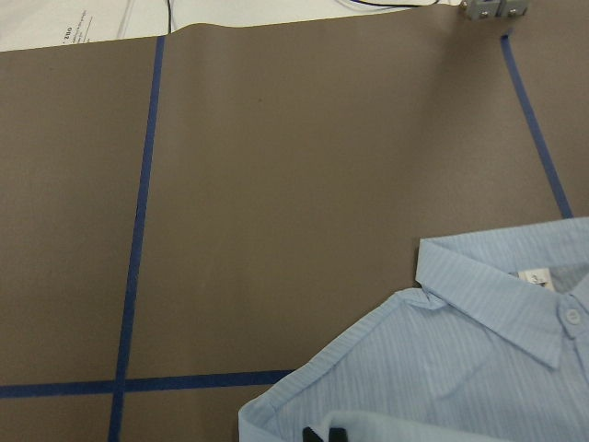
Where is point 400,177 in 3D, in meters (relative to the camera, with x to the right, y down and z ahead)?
(0.103, -0.045, 0.415)

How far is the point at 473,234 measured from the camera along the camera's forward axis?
1.264ft

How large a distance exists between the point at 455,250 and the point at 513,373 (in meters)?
0.11

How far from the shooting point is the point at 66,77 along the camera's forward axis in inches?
19.90

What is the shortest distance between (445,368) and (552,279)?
0.405ft

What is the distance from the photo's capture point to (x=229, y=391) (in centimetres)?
34.2

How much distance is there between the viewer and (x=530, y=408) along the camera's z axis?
31.8 centimetres

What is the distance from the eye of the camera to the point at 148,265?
0.39m

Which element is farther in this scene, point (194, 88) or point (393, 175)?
point (194, 88)

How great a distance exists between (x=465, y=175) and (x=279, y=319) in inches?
8.79

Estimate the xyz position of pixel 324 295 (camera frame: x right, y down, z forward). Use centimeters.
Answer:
(2.6, 6.2, 37.1)

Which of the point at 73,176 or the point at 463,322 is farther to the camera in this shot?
the point at 73,176

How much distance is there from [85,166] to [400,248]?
33.2 cm

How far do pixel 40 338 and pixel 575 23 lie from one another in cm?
64.1

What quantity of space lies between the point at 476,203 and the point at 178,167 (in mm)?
294

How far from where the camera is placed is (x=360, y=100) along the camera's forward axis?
18.05 inches

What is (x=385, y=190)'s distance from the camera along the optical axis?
0.41 m

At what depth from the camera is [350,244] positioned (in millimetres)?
390

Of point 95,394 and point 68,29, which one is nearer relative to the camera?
point 95,394

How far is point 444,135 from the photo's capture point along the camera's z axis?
0.43m

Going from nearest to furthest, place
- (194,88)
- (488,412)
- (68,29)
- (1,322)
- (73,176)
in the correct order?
(488,412) → (1,322) → (73,176) → (194,88) → (68,29)

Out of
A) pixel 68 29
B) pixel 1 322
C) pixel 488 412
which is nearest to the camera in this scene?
pixel 488 412

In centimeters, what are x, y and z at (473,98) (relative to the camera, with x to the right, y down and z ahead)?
(18.7, -13.1, 44.8)
